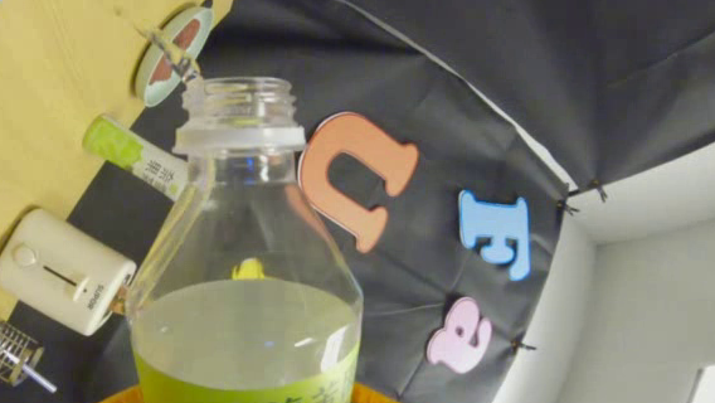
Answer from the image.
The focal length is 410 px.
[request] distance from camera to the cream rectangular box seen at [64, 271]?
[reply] About 38.4 cm.
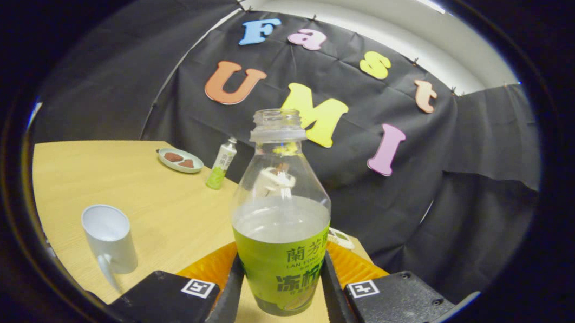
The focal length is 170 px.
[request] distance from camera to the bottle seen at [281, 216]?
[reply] About 8.7 cm.
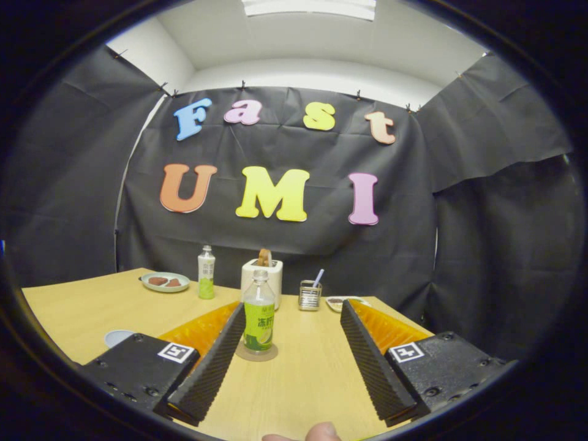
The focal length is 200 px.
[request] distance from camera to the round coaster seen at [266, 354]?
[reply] About 31.6 cm.
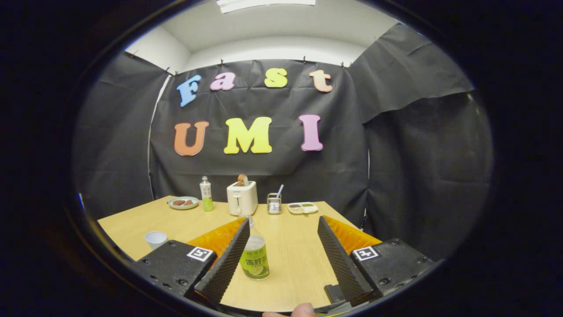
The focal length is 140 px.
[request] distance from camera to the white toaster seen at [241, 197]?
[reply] About 62.4 cm.
